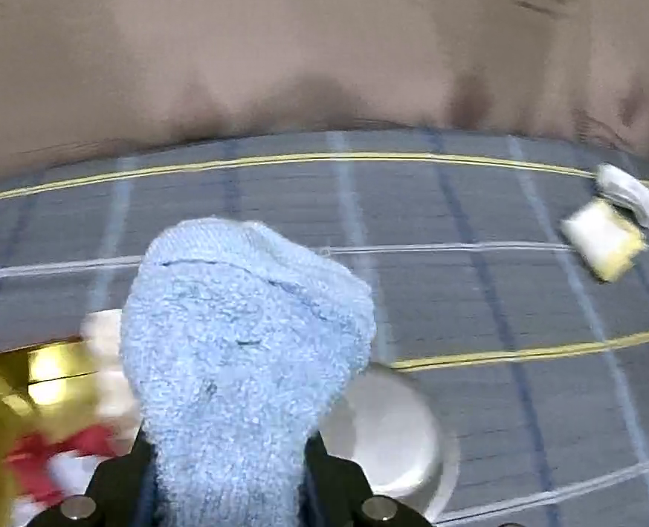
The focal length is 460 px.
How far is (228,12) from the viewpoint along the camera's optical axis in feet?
1.105

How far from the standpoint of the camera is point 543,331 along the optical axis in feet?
1.107

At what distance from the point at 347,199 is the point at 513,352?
0.194 metres

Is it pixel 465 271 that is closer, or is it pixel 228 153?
pixel 465 271

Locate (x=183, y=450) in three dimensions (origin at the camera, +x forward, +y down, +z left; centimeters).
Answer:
(9.1, 4.1, 3.0)

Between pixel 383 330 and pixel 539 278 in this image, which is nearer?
pixel 383 330

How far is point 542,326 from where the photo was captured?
34.1 cm

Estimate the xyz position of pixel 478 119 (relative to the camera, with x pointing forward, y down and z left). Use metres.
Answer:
(0.469, -0.158, -0.175)

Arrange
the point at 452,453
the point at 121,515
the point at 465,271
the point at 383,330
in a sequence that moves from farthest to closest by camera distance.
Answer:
the point at 465,271
the point at 383,330
the point at 452,453
the point at 121,515

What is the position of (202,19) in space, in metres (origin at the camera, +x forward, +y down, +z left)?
(0.335, -0.208, 0.092)

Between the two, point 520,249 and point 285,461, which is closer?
point 285,461

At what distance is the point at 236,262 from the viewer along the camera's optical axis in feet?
0.379

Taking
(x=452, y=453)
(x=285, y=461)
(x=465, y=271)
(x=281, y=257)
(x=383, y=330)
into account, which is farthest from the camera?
(x=465, y=271)

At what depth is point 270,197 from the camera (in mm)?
402

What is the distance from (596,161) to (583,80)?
0.338 feet

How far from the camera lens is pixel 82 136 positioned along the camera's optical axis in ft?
1.299

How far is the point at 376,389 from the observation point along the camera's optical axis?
0.818 feet

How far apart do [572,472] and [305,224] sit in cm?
28.8

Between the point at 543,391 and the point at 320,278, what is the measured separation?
257 millimetres

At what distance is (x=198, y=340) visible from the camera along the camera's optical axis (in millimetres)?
104

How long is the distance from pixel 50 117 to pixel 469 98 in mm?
427

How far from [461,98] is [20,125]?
0.454 m

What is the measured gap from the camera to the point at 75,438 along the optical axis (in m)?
0.211
